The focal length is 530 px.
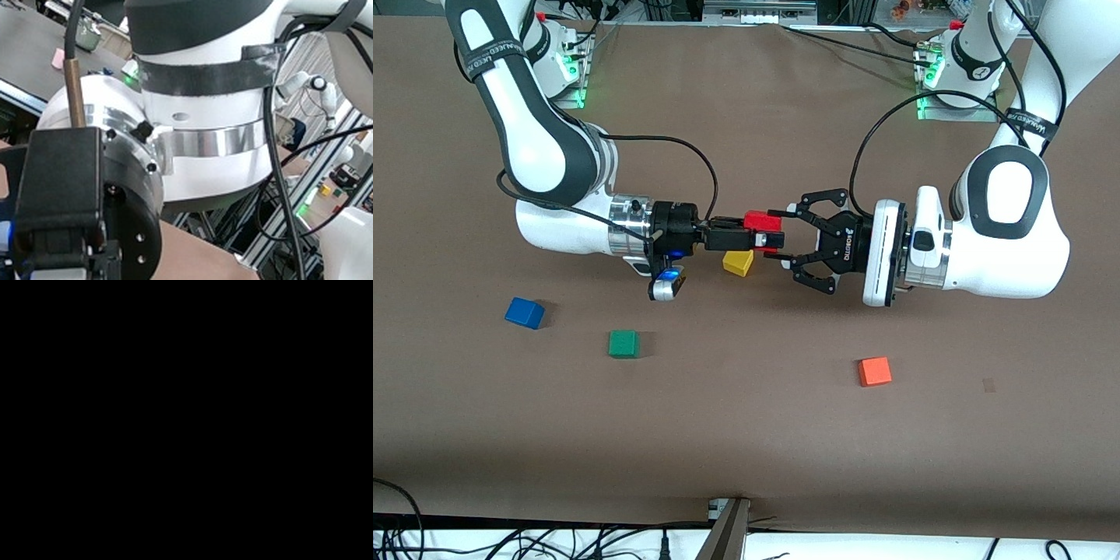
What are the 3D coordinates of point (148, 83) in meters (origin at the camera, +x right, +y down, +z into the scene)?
(-0.027, -0.039, 0.366)

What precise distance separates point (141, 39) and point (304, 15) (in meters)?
0.12

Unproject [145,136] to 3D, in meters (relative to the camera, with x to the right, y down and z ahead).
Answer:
(-0.027, -0.002, 0.349)

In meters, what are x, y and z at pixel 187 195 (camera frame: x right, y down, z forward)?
(0.000, 0.038, 0.365)

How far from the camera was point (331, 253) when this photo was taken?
918mm

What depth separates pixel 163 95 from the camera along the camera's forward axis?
35.9 centimetres

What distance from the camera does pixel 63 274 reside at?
144mm

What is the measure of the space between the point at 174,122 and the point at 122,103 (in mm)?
39

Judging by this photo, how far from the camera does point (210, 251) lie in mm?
1575

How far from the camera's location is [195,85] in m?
0.35

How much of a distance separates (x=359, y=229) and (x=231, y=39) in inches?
24.99

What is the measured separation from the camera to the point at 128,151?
11.27 inches

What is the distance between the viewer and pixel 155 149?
35.2 centimetres

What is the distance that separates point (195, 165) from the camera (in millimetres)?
361

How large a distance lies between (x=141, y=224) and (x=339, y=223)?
0.72m

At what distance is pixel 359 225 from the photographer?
89.3cm

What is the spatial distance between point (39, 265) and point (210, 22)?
0.23 m
